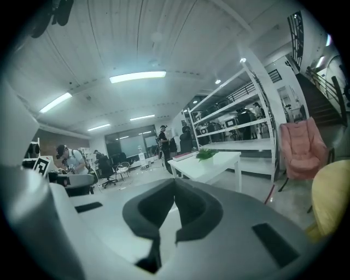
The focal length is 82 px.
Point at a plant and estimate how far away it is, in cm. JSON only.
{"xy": [206, 154], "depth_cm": 56.3}
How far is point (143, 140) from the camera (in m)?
4.920
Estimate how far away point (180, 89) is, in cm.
280.3
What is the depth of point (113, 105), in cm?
243.6
